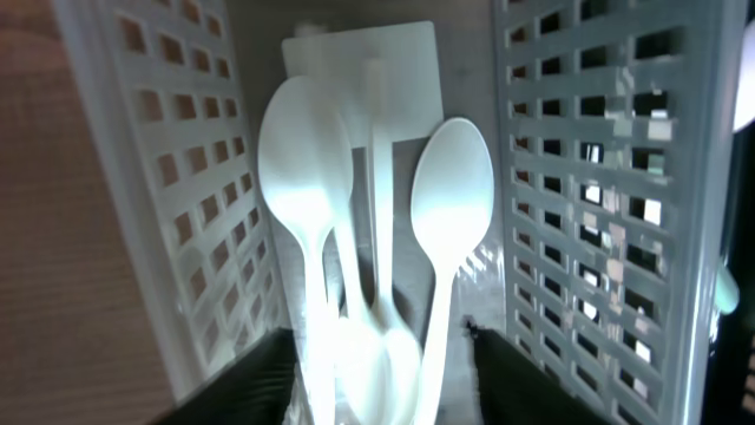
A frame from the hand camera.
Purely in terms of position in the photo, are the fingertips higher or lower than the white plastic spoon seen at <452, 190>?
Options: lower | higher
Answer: lower
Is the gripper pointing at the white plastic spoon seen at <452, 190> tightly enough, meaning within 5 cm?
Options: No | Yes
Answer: Yes
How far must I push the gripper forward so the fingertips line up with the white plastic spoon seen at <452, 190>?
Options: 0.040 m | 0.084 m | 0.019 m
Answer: 0.084 m
